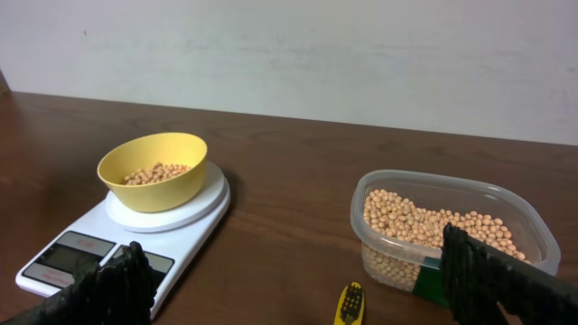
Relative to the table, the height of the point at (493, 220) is 4.7 cm.
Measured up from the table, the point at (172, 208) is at 4.1 cm.
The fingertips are 17.4 cm off the table.
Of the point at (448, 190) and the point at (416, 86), the point at (416, 86) is higher.
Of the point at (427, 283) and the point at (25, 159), the point at (25, 159) is lower.
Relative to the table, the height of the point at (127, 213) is 3.8 cm.
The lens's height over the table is 25.2 cm.
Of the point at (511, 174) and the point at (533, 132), the point at (533, 132) is higher.
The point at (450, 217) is 4.1 cm above the table.
